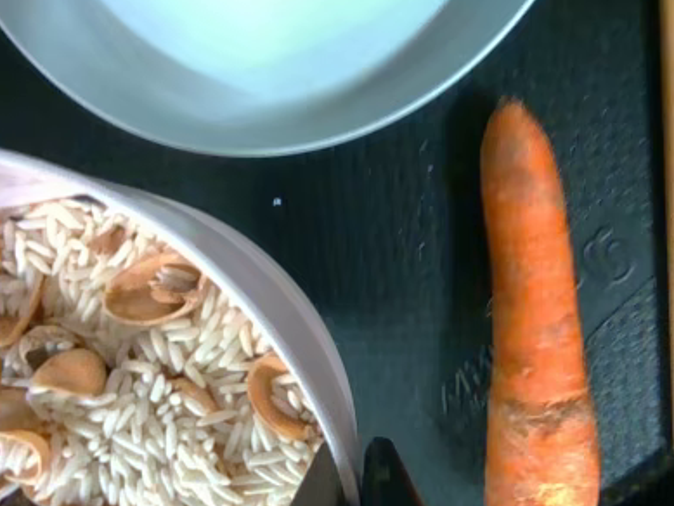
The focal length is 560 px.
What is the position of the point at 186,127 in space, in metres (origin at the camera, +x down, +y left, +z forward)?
(-0.038, 0.045, 0.173)

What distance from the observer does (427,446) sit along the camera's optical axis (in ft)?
0.600

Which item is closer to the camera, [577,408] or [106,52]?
[577,408]

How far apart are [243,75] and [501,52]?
0.253 feet

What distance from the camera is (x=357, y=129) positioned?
15.5 centimetres

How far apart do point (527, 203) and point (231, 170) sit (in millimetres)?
92

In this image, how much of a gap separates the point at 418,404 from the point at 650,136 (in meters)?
0.106

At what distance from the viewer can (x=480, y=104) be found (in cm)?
16.3

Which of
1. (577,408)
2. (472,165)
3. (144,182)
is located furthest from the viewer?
(144,182)

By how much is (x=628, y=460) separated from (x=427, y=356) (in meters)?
0.070

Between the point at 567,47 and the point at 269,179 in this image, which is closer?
the point at 567,47

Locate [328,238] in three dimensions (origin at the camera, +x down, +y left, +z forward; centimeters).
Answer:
(-0.5, 0.3, 17.9)

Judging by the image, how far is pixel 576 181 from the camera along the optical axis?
0.161 m

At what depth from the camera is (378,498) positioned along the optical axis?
0.232 feet

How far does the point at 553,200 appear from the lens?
145 mm

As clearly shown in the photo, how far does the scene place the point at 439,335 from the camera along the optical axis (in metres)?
0.176

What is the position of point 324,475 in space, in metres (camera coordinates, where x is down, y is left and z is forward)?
(0.031, 0.002, 0.078)

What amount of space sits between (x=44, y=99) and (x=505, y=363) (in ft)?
0.559

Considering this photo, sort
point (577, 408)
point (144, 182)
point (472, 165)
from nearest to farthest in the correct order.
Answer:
point (577, 408)
point (472, 165)
point (144, 182)

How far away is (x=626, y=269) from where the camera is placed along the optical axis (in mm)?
161

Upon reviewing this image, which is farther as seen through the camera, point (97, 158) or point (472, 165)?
point (97, 158)

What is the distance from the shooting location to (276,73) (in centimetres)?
17.4

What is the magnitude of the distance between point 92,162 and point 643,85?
0.566 feet
